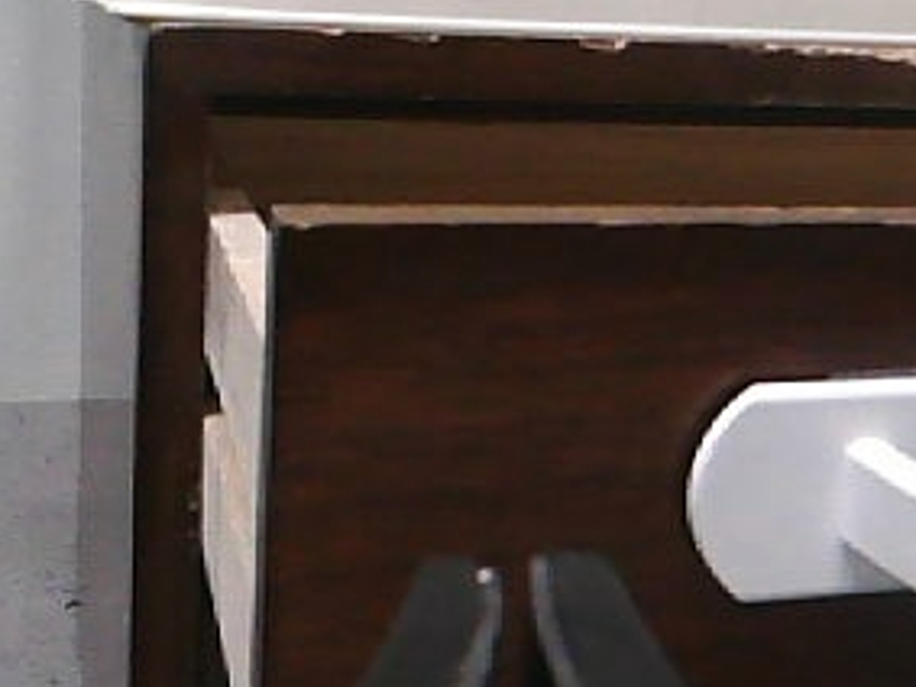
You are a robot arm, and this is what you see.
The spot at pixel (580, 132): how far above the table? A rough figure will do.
19 cm.
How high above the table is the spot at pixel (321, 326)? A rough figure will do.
18 cm.
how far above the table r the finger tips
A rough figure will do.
18 cm.
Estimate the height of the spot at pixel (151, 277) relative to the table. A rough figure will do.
17 cm.
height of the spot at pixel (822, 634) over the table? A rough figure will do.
13 cm.
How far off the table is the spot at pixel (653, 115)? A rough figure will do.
20 cm.
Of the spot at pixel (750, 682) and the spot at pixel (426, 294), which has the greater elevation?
The spot at pixel (426, 294).
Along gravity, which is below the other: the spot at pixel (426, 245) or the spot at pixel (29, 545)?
The spot at pixel (29, 545).
